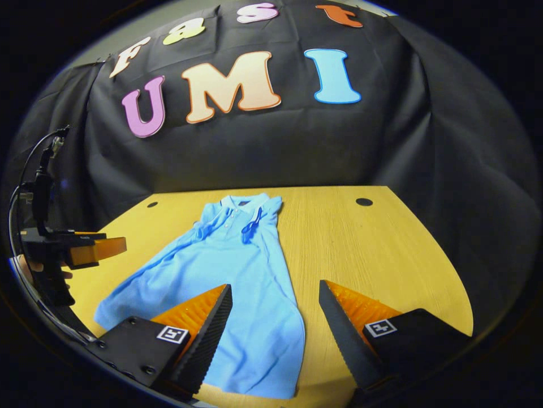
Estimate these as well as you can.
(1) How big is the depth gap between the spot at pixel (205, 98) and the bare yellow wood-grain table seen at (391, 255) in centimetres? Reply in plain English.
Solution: About 21.2 centimetres.
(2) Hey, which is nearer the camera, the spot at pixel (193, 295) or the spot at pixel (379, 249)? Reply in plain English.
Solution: The spot at pixel (193, 295) is in front.
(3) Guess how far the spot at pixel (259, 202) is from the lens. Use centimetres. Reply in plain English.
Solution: About 54.1 centimetres from the camera.
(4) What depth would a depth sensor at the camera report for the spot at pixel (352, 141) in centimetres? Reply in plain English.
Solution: Depth: 56.5 centimetres.
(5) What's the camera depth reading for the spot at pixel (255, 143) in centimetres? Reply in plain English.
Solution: Close to 60.0 centimetres.
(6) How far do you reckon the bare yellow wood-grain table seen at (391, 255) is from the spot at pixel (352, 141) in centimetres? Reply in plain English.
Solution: The distance is about 46.2 centimetres.
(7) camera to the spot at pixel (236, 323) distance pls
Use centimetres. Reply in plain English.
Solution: The spot at pixel (236, 323) sits about 21.0 centimetres away.
